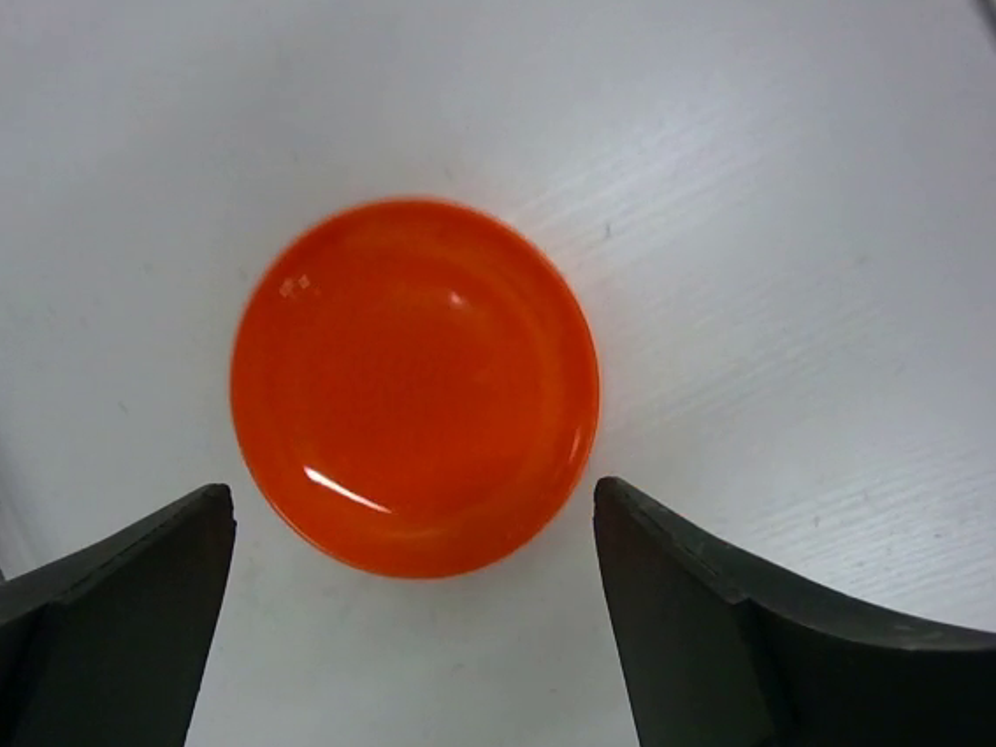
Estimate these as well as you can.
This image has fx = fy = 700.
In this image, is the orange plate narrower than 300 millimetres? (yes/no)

Yes.

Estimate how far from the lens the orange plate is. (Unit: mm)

276 millimetres or so.

